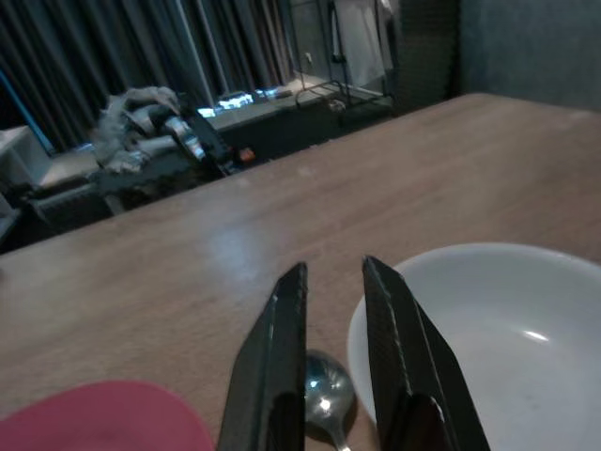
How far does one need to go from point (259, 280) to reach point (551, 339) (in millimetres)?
241

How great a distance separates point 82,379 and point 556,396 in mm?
335

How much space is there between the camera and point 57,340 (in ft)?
1.162

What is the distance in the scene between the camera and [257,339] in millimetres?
78

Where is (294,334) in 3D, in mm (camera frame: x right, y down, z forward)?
(-2, 22, 75)

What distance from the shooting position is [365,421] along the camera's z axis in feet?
0.728

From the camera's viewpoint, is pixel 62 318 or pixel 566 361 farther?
pixel 62 318

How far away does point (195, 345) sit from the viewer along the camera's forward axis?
1.029 ft

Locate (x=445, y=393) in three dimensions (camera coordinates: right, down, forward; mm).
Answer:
(24, 29, 65)

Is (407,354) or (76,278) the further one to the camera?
(76,278)

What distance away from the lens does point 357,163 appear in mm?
573

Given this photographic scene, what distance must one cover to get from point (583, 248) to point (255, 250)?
304 mm

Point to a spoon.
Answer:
(324, 395)

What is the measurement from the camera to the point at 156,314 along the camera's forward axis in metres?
0.358

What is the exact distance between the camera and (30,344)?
1.177 feet

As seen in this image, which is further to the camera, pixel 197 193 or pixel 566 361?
pixel 197 193

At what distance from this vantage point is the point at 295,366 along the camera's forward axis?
0.227ft

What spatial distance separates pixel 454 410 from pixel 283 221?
405 millimetres
